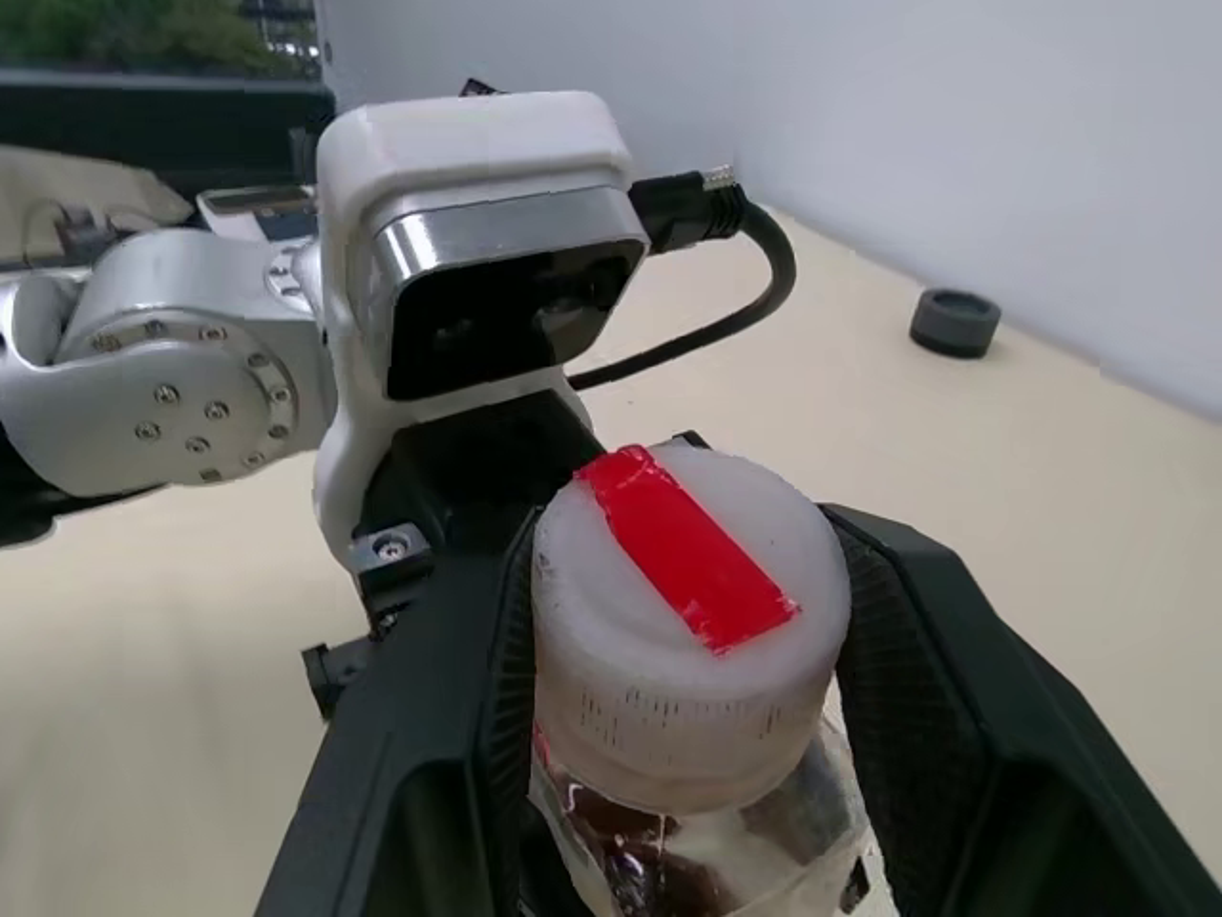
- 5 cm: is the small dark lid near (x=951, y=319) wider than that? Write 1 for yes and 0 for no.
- 1
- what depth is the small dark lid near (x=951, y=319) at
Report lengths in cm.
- 62.5 cm
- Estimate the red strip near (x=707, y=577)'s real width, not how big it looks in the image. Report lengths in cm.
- 1.0 cm
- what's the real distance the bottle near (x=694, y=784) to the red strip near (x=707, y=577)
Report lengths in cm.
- 2.4 cm
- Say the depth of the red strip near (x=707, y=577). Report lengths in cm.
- 8.4 cm
